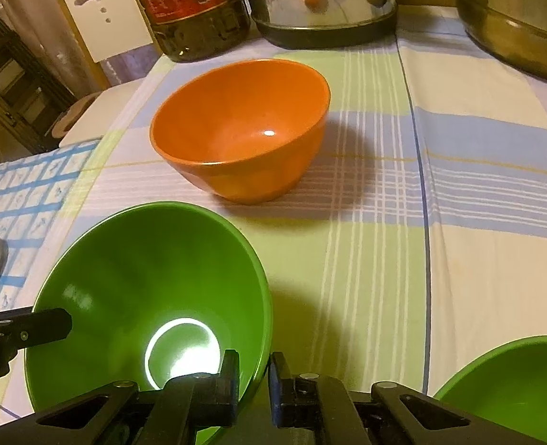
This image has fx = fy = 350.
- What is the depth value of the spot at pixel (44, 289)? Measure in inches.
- ~6.5 inches
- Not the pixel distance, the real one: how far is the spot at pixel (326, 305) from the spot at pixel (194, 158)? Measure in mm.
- ~180 millimeters
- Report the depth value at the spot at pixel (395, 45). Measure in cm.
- ~43.8 centimeters
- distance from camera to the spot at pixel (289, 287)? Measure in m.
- ~0.255 meters
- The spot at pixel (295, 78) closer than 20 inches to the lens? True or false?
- True
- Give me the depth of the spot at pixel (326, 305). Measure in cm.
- ~24.1 centimeters
